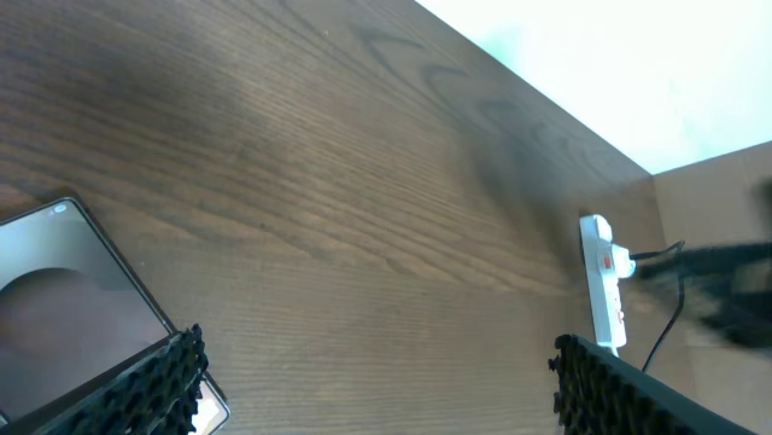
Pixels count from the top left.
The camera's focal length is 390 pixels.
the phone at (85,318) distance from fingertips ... 20 centimeters
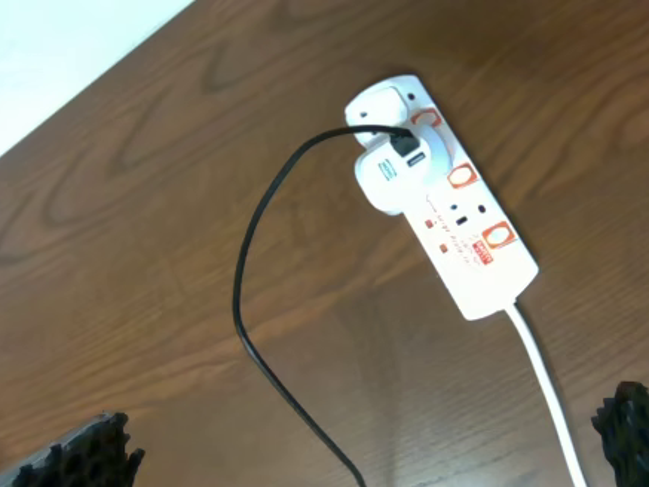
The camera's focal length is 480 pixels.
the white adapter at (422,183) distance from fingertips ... 28 centimeters
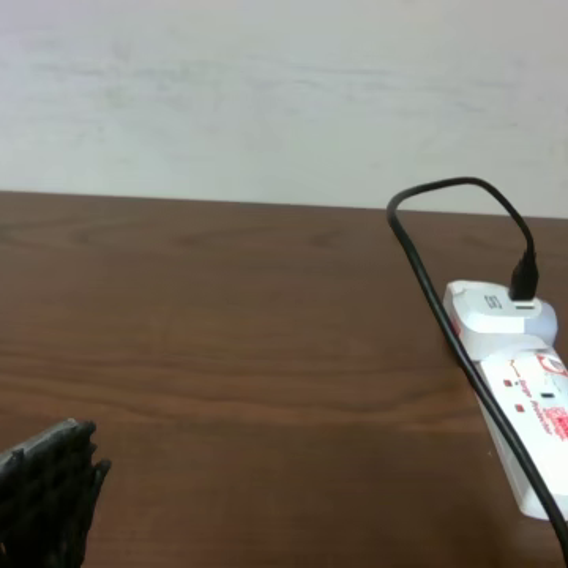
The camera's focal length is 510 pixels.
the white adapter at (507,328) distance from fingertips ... 28 centimeters
